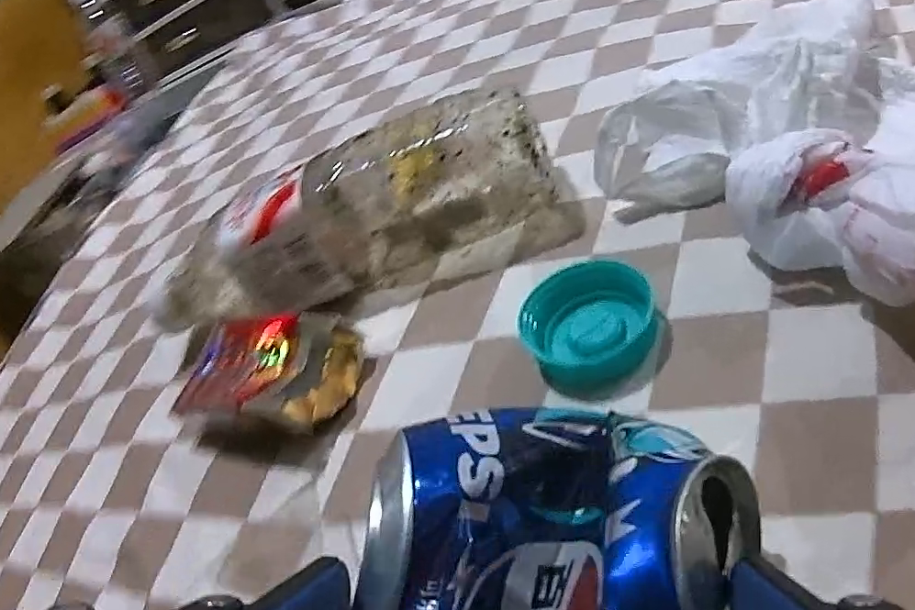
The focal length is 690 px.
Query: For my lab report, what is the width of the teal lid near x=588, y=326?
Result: 0.048 m.
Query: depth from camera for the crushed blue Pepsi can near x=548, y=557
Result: 0.119 m.
